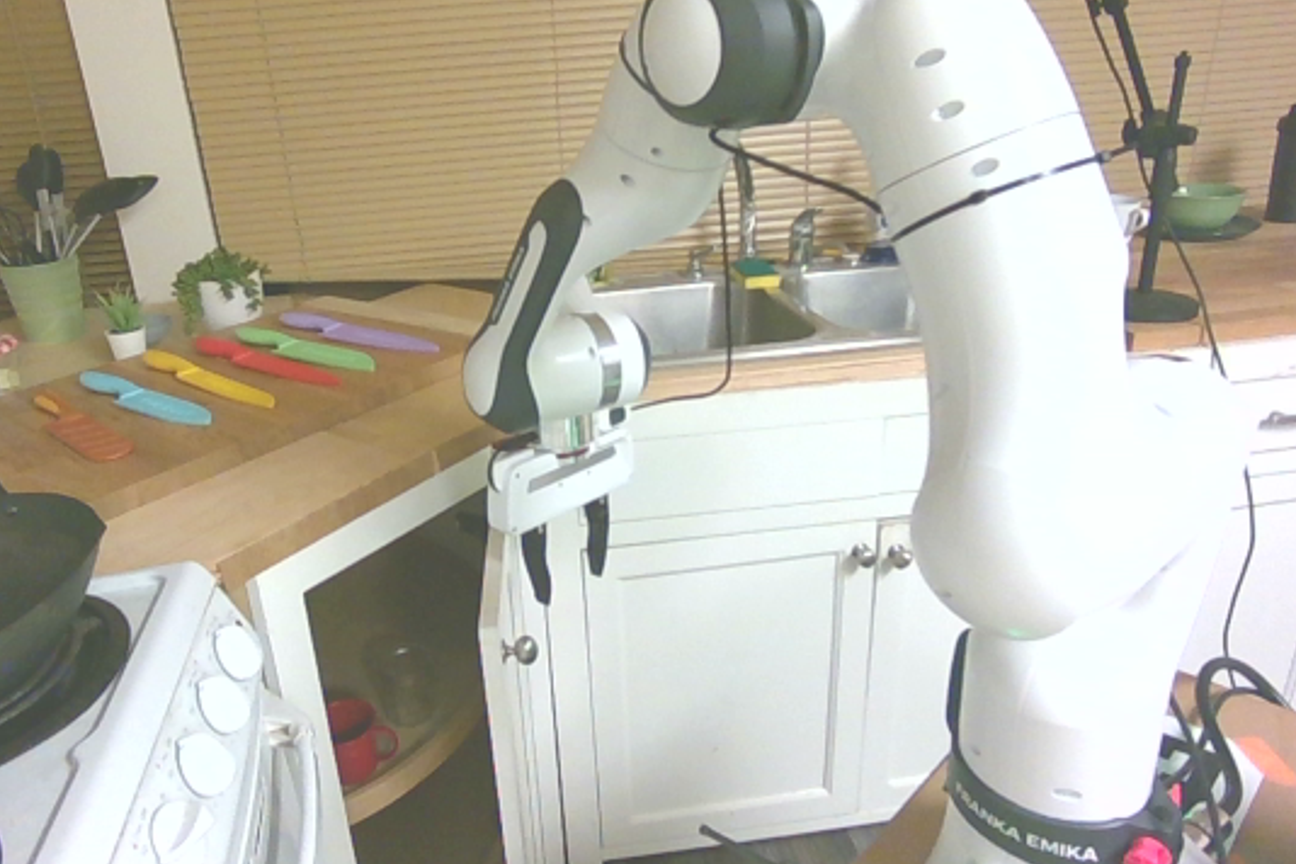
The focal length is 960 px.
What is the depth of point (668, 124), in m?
0.687
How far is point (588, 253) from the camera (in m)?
0.764
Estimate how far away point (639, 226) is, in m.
0.750
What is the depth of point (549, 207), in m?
0.763
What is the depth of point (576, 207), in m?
0.749
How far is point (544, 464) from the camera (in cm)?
100.5
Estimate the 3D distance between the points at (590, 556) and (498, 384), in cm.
33.6
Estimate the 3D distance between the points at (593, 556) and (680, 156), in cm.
54.0
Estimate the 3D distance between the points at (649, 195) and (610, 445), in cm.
40.4
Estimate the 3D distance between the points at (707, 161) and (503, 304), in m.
0.217
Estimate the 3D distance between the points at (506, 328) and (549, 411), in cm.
9.4
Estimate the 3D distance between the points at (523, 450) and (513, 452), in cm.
1.4
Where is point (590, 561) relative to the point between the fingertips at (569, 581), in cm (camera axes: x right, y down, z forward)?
2.6, -1.8, 2.6
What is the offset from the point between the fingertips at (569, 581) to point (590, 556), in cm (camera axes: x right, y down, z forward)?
2.6, -2.4, 2.4
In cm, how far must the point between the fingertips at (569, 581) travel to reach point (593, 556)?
4.3
